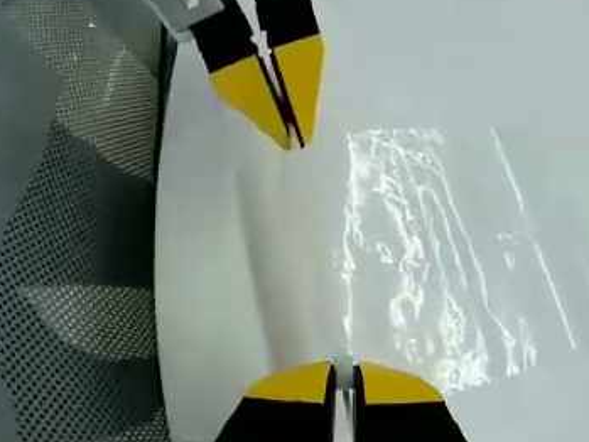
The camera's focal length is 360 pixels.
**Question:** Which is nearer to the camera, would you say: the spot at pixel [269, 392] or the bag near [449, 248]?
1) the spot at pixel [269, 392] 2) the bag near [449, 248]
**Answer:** 1) the spot at pixel [269, 392]

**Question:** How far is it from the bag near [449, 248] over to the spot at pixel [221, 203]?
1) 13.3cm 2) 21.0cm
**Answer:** 1) 13.3cm

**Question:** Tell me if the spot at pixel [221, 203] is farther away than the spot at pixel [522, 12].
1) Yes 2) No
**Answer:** 2) No

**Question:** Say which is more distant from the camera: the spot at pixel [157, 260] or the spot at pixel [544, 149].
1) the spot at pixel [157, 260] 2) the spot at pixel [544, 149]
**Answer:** 2) the spot at pixel [544, 149]

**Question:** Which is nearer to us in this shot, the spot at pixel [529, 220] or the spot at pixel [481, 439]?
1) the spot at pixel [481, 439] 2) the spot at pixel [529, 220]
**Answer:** 1) the spot at pixel [481, 439]

